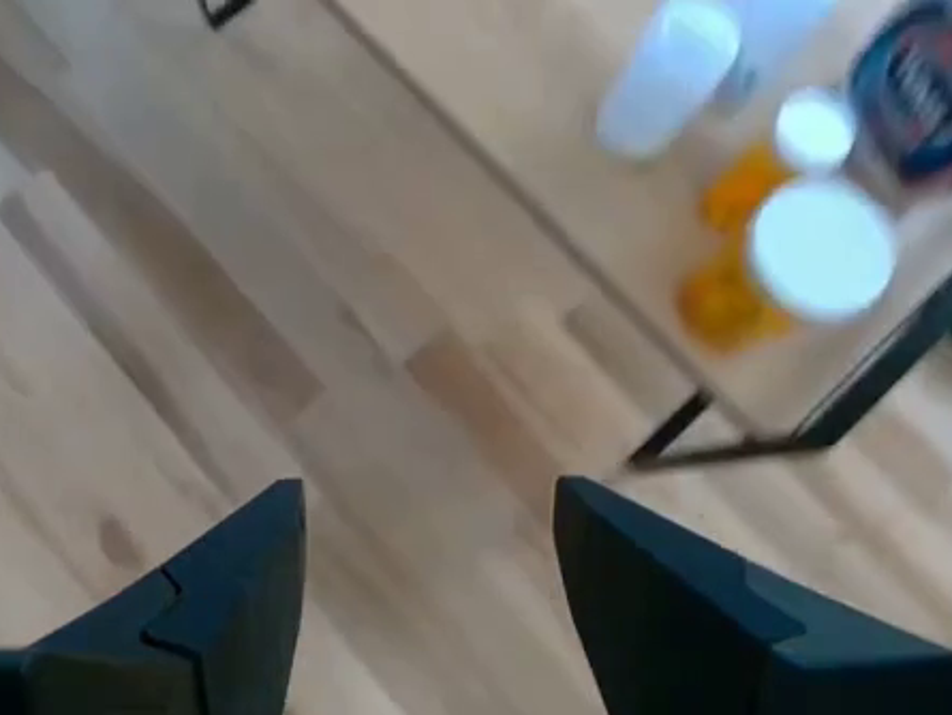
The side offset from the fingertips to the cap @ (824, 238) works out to 5.2 inches to the right.
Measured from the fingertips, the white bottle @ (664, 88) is 8.2 inches away.
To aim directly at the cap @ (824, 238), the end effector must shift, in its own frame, up.
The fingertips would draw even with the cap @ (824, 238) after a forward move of 4.9 inches.
